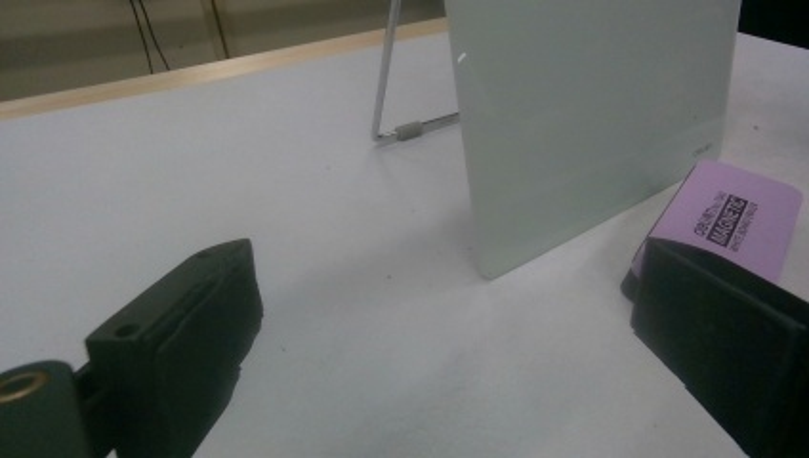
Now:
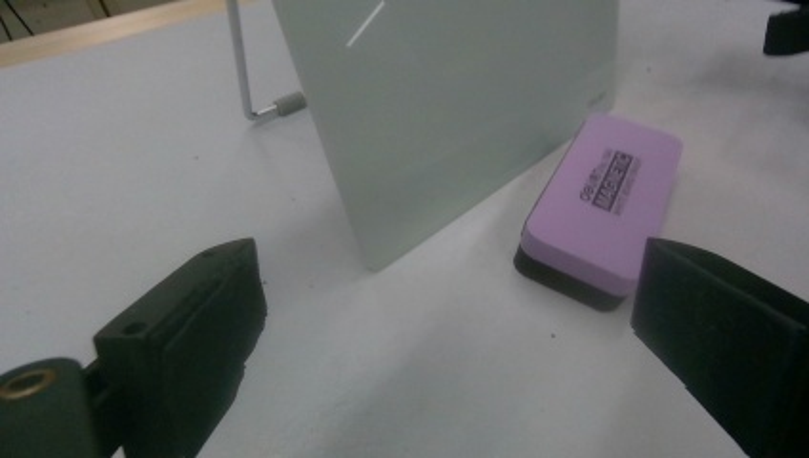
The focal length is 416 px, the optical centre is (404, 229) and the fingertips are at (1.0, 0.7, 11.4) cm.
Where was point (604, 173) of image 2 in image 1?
[718, 213]
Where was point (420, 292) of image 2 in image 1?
[530, 303]
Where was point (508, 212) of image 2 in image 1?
[614, 242]
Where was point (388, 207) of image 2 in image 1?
[509, 220]
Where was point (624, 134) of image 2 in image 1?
[737, 180]
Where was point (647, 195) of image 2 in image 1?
[766, 237]
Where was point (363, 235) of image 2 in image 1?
[485, 243]
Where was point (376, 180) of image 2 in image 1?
[503, 193]
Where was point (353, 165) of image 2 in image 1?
[488, 177]
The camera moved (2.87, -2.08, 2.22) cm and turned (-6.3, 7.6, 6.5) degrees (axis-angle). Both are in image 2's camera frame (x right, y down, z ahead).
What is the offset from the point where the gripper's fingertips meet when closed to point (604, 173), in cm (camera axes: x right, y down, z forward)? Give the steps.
Same point in image 1: (718, 213)
Lens distortion: small
Corrected for the turn = (718, 213) rotated by (6.3, -7.6, -6.5) degrees = (637, 140)
Parallax in x = 637 − 604 = 33 px
Pixels from centre = 637 − 404 = 233 px
Depth = (focal length × move right − pixels from centre × move ahead) ÷ parallax = (416 × 2.87 − 233 × 2.22) ÷ 33 = (1193.92 − 517.26) ÷ 33 = 676.66 ÷ 33 = 20.5 cm
Right of the camera = (x − centre x) × depth ÷ focal length = (604 − 404) × 20.5 ÷ 416 = 9.9 cm
Down from the camera = (y − centre y) × depth ÷ focal length = (173 − 229) × 20.5 ÷ 416 = -2.8 cm
From the fingertips = (right, down, depth) − fingertips = (9.9, -2.8, 20.5) − (1.0, 0.7, 11.4) = (8.9, -3.5, 9.1) cm
Between the fingers? no
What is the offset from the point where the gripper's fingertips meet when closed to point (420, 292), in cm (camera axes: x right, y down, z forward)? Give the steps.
Same point in image 1: (530, 303)
Lens distortion: small
Corrected for the turn = (530, 303) rotated by (6.3, -7.6, -6.5) degrees = (475, 244)
Parallax in x = 475 − 420 = 55 px
Pixels from centre = 475 − 404 = 71 px
Depth = (focal length × move right − pixels from centre × move ahead) ÷ parallax = (416 × 2.87 − 71 × 2.22) ÷ 55 = (1193.92 − 157.62) ÷ 55 = 1036.3 ÷ 55 = 18.8 cm
Right of the camera = (x − centre x) × depth ÷ focal length = (420 − 404) × 18.8 ÷ 416 = 0.7 cm
Down from the camera = (y − centre y) × depth ÷ focal length = (292 − 229) × 18.8 ÷ 416 = 2.8 cm
From the fingertips = (right, down, depth) − fingertips = (0.7, 2.8, 18.8) − (1.0, 0.7, 11.4) = (-0.3, 2.1, 7.4) cm
Between the fingers? no
